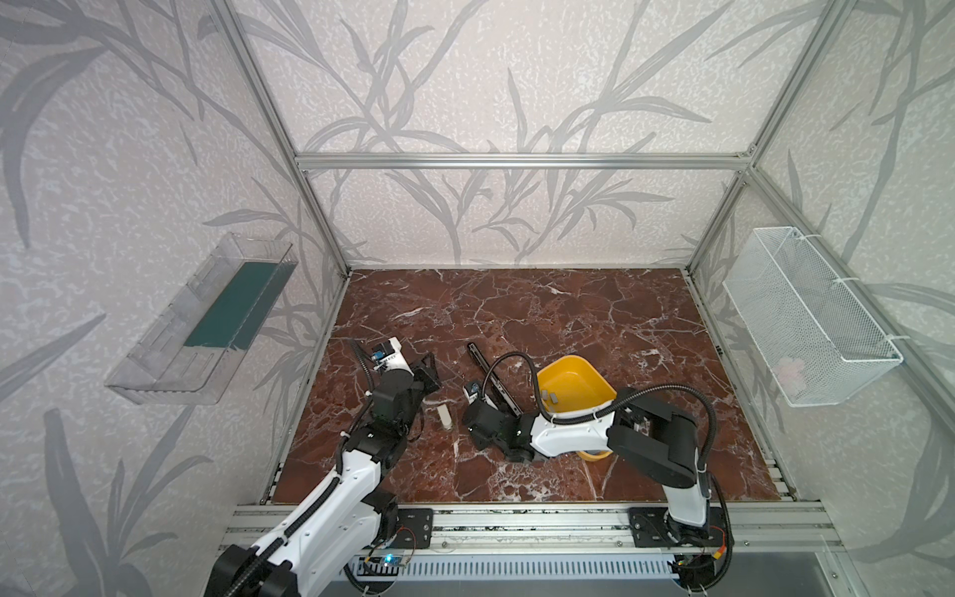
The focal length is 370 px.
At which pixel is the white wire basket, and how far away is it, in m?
(811, 353), 0.782 m
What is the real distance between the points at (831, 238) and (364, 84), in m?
1.070
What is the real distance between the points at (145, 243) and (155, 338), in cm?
15.6
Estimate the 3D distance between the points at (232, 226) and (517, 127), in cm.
68.5
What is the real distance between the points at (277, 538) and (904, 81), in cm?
117.7
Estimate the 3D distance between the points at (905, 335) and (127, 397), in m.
1.250
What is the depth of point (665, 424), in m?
0.516
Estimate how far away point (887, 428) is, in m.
0.658
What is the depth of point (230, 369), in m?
0.619
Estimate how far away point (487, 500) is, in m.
0.792
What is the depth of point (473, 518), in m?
0.780
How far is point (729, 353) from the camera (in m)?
1.088
